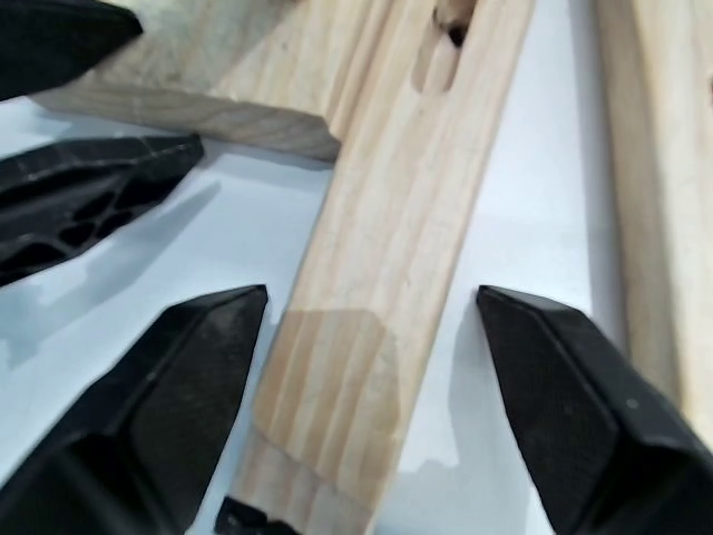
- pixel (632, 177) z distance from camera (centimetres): 9.4
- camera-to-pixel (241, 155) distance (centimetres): 12.2
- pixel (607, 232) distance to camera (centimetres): 9.8
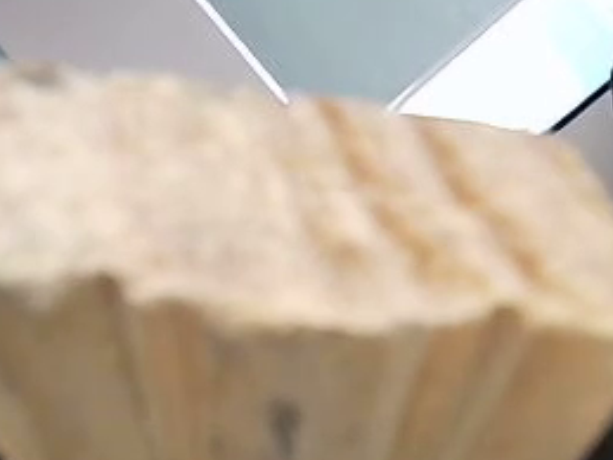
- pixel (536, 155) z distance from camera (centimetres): 6.8
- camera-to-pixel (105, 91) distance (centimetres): 6.5
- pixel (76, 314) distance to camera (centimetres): 5.3
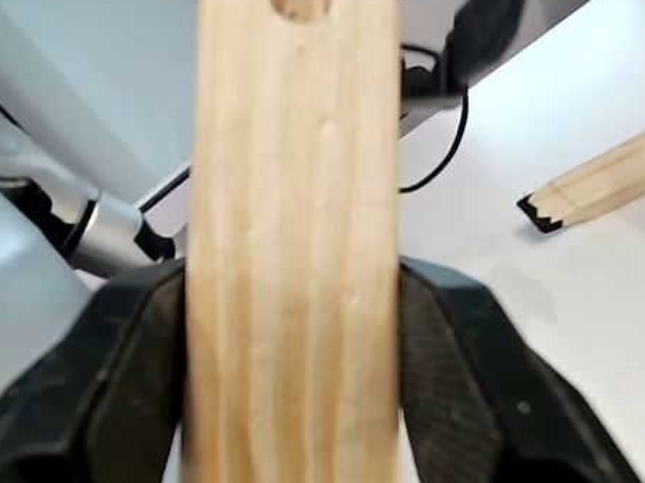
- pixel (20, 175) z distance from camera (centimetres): 27.9
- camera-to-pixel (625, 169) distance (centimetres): 31.0
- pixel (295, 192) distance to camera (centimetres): 8.1
